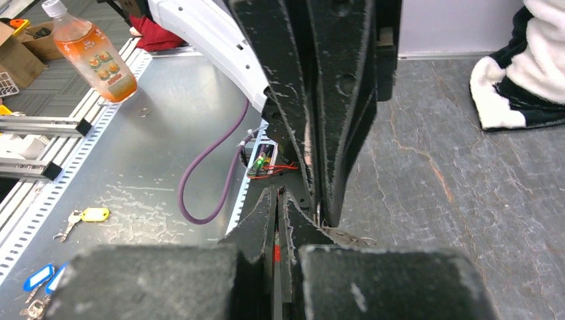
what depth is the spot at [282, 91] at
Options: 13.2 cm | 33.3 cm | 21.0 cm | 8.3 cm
13.2 cm

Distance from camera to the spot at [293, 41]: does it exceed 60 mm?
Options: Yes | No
Yes

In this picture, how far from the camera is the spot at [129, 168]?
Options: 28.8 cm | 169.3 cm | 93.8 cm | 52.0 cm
52.0 cm

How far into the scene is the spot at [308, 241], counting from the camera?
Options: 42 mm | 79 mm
79 mm

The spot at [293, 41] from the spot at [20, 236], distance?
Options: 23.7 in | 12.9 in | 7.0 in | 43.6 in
23.7 in

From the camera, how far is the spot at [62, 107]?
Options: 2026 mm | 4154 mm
2026 mm

